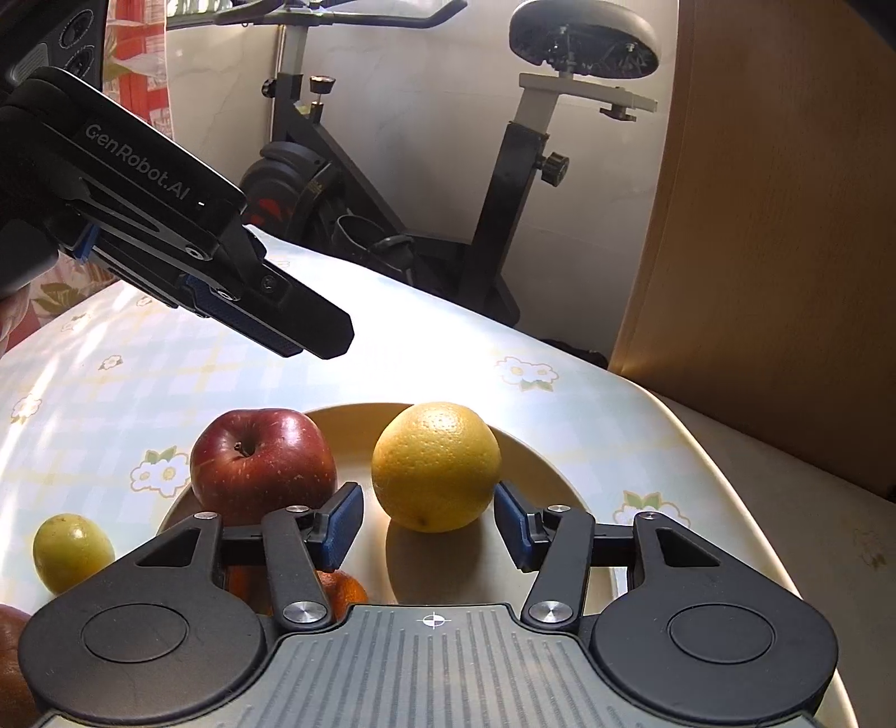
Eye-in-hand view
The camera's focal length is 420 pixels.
Operator: Edge to edge, how wide is the small yellow-green round fruit at column 437, row 456?
A) 53 mm B) 26 mm
Robot: A
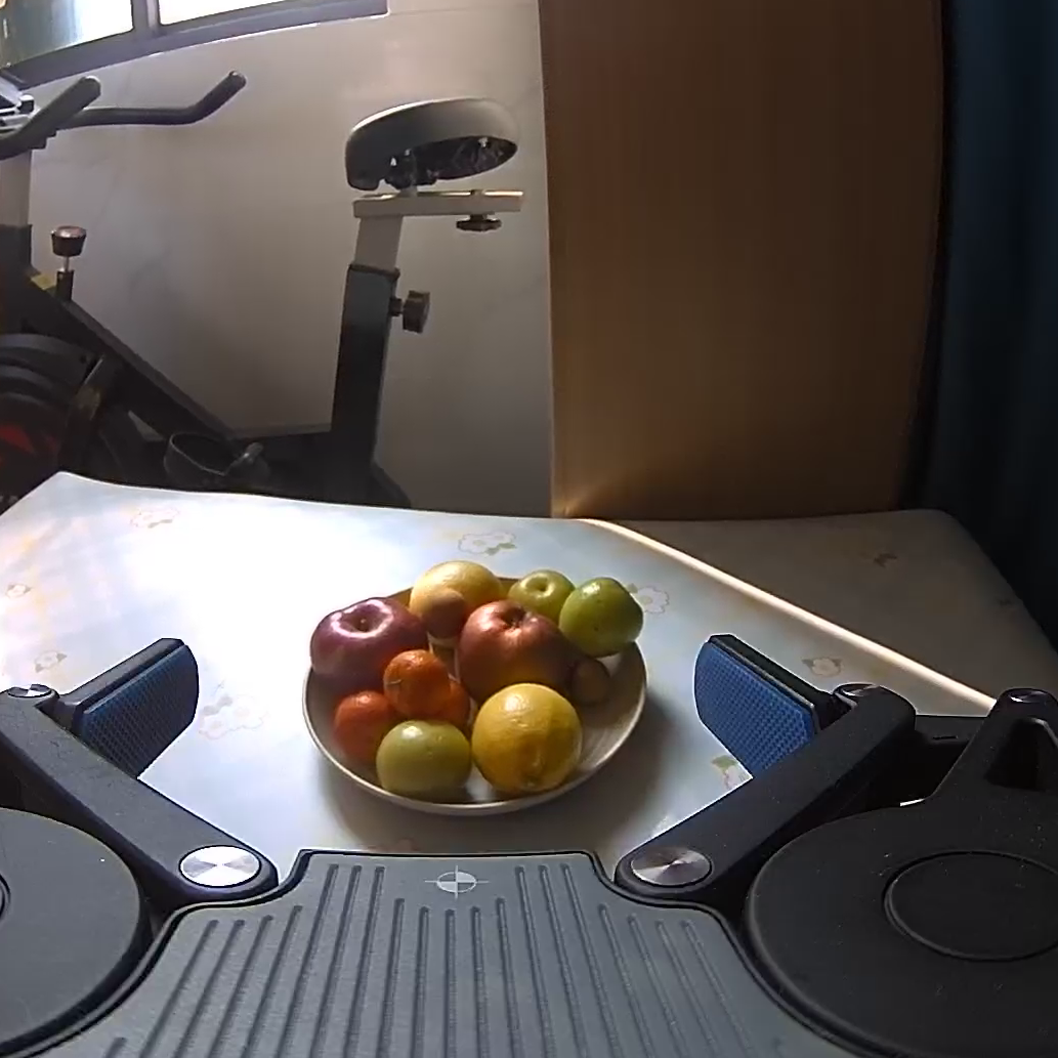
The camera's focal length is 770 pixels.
Operator: Edge to edge, how wide is the lemon at column 524, row 733?
A) 90 mm B) 53 mm C) 153 mm D) 31 mm
Robot: B
